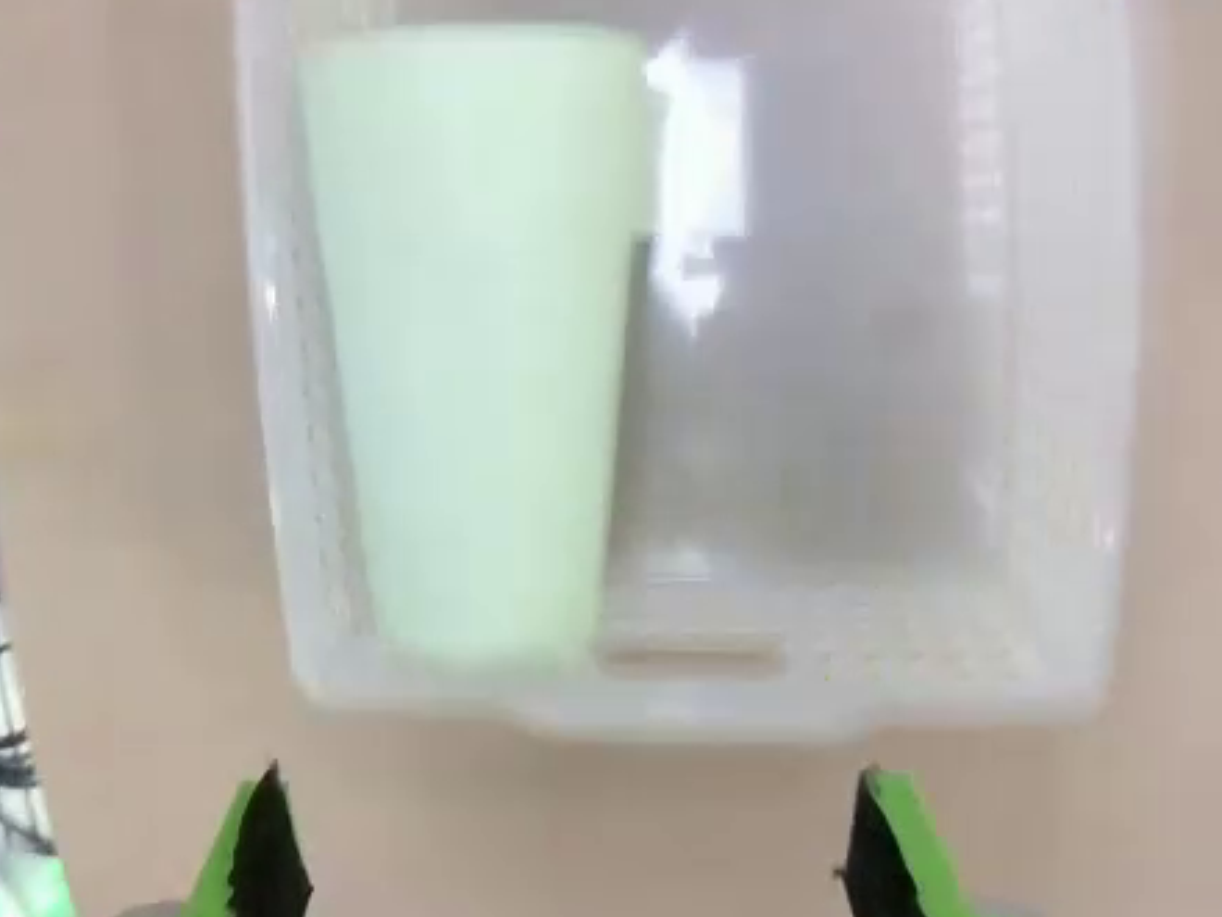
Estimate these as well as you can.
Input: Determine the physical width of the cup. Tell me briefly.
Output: To grasp the cup, the gripper must open about 6.9 cm.
